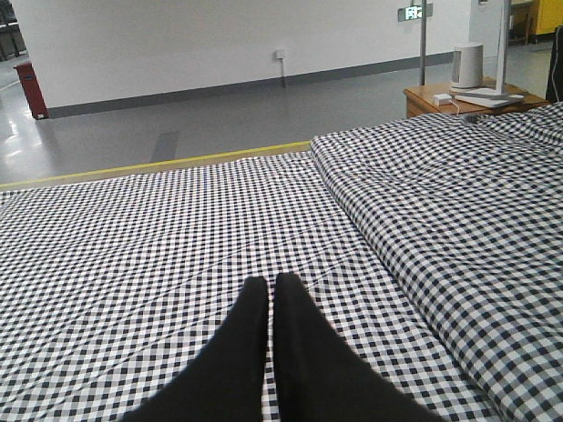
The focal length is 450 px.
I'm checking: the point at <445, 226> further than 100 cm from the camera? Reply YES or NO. NO
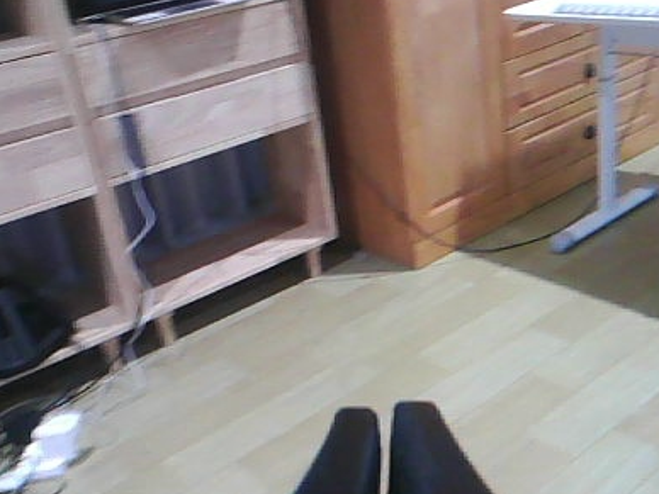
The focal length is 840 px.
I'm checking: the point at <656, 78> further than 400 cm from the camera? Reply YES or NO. NO
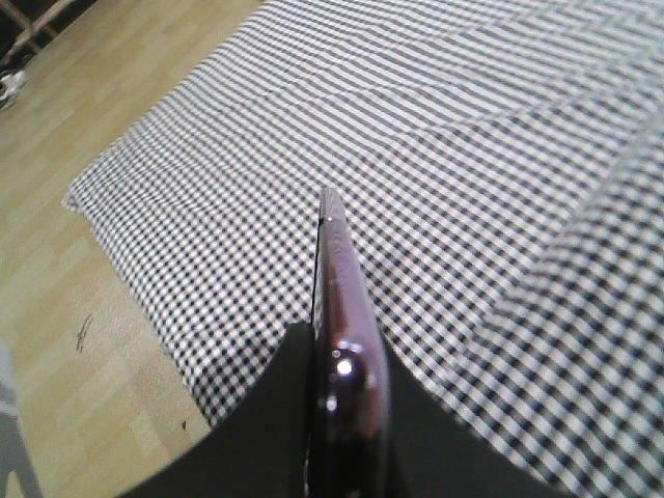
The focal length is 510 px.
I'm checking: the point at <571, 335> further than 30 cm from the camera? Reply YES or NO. YES
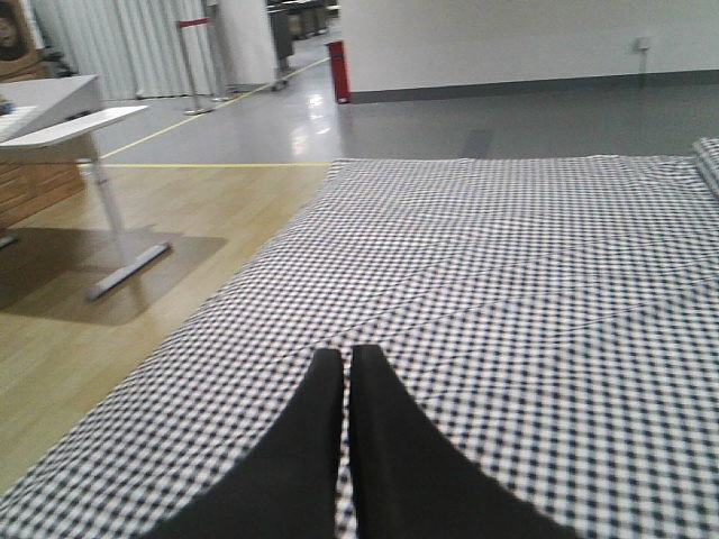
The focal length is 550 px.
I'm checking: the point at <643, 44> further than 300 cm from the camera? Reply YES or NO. YES
